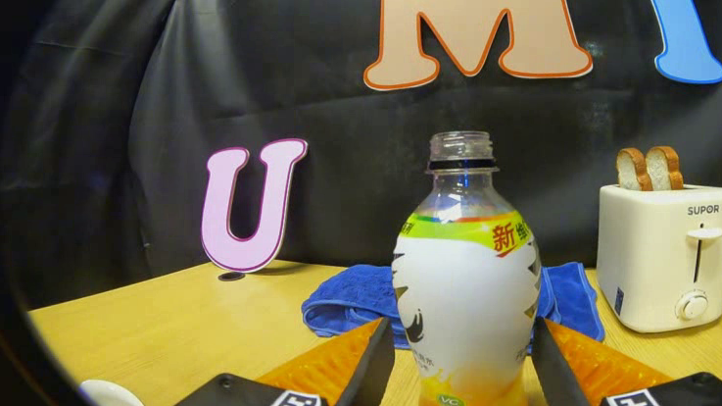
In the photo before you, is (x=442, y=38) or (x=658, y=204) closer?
(x=658, y=204)

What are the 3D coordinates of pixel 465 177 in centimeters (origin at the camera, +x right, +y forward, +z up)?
(3.8, 11.1, 1.1)

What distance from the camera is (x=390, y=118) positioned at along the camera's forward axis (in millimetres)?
513

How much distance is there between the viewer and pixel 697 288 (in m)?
0.154

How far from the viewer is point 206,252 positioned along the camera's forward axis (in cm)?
68.3

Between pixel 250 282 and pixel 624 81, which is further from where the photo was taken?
pixel 250 282

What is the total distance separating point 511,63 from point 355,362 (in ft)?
1.588

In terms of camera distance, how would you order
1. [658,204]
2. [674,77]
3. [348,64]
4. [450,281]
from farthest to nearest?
[348,64], [674,77], [658,204], [450,281]

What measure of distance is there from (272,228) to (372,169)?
0.803ft

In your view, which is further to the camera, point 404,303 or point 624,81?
point 624,81

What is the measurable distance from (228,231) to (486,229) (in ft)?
2.191

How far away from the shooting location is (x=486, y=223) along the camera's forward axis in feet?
0.335

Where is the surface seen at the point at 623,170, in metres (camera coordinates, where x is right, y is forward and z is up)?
(0.322, 0.289, 0.045)

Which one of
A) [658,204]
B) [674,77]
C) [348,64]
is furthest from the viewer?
[348,64]

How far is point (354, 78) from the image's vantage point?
52.9cm

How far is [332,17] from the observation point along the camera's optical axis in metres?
0.526

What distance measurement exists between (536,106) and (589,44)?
158 mm

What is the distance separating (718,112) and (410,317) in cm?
60.5

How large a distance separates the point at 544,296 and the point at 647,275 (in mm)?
138

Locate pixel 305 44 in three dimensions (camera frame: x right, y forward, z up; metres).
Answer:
(-0.139, 0.563, 0.351)

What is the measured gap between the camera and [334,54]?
0.538 meters

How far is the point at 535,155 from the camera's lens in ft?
1.380

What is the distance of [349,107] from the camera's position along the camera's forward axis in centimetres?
54.3
